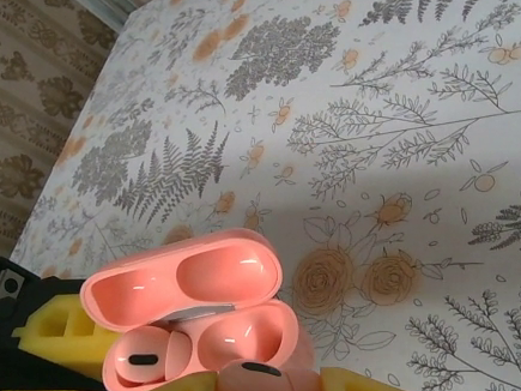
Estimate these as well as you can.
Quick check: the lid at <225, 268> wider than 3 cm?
No
